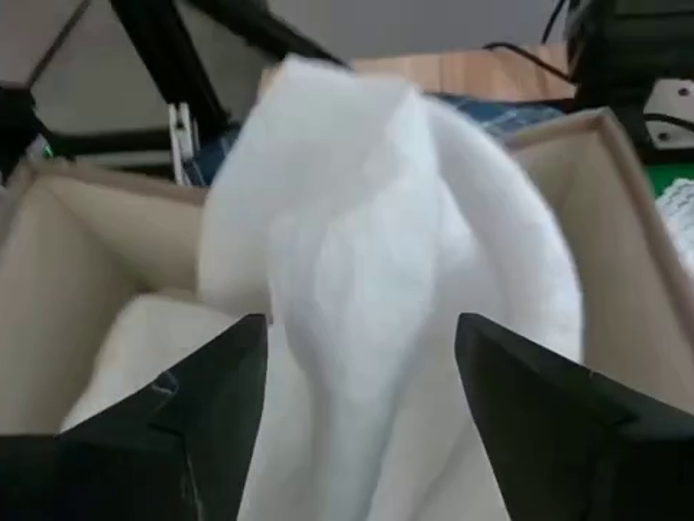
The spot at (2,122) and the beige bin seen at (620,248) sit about 0.565 m from each other.
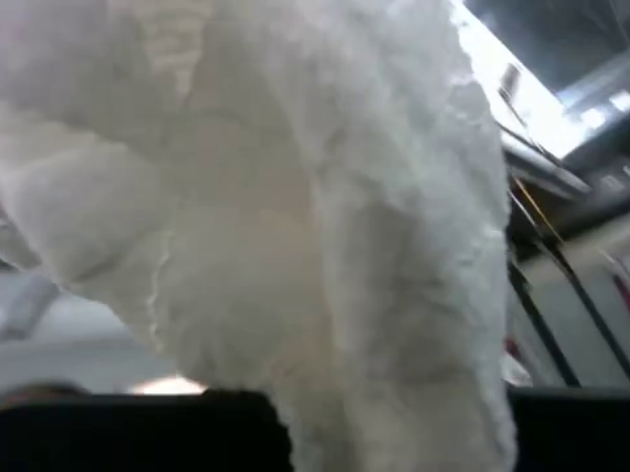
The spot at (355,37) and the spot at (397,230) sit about 0.030 m from each other.
